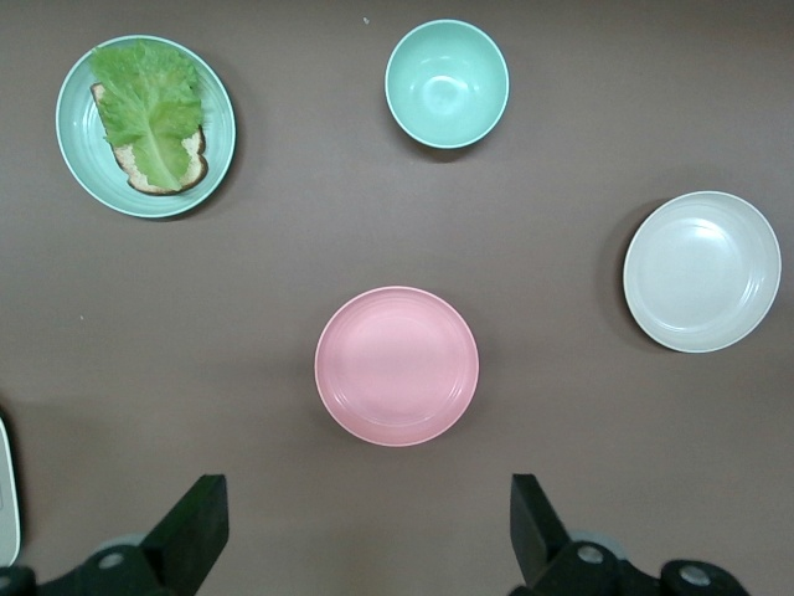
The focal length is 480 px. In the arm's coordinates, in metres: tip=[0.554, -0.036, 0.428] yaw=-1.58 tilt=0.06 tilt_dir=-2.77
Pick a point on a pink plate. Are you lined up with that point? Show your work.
Pink plate: pixel (395, 360)
Spot straight below the gripper: (385, 305)
Offset right in the image ≈ 0.012 m
Offset up in the image ≈ -0.071 m
Image right, in the arm's axes = (cos(yaw), sin(yaw)) = (cos(-1.58), sin(-1.58)) = (-0.009, -1.000)
Image up, in the arm's axes = (-sin(yaw), cos(yaw)) = (1.000, -0.009)
Move = offset right × image right + offset up × image up = 0.012 × (-0.009, -1.000) + (-0.071) × (1.000, -0.009) = (-0.071, -0.011) m
New position = tip + move = (0.554, -0.036) + (-0.071, -0.011) = (0.483, -0.047) m
Distance to move = √((-0.071)² + (-0.011)²) = 0.072 m
Lined up (within 0.02 m)? 0.072 ≥ 0.02, so no
